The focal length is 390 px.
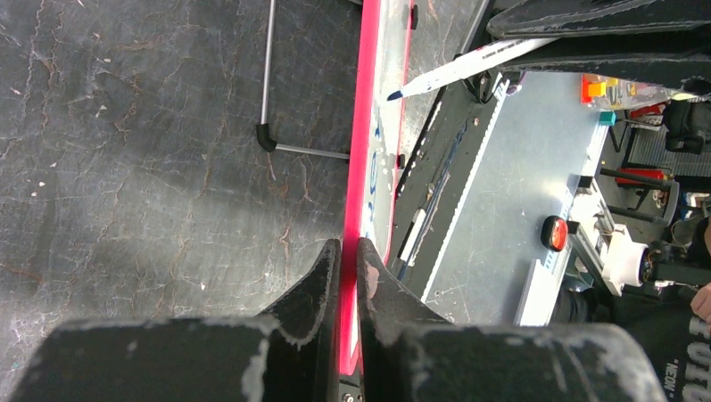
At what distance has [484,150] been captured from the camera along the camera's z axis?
57.5cm

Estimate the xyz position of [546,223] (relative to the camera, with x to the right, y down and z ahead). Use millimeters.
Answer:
(369, 43, 744)

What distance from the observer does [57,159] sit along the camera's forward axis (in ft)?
0.789

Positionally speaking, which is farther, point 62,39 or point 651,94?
point 651,94

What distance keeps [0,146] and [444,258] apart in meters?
0.470

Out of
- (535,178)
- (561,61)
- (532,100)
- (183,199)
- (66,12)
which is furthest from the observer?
(535,178)

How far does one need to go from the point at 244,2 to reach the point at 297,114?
0.328 feet

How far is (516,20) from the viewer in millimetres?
166

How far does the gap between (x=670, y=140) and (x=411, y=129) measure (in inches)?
153.90

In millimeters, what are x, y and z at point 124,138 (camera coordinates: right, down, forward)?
(-160, -43, 264)

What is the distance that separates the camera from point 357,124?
0.141 metres

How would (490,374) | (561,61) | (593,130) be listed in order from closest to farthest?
(490,374) → (561,61) → (593,130)

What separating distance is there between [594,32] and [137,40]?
0.273 meters

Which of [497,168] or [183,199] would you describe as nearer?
[183,199]

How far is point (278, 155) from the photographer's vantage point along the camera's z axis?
34.6 centimetres

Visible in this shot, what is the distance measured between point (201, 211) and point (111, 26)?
14.1cm

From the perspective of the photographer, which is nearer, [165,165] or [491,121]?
[165,165]

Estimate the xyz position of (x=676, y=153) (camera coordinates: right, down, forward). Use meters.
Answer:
(2.812, -0.414, 3.355)

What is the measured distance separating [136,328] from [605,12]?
18.1cm

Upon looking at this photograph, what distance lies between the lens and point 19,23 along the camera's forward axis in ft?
0.727

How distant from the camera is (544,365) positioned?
0.032 meters

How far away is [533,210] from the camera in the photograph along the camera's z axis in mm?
713

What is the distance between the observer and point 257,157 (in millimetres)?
332
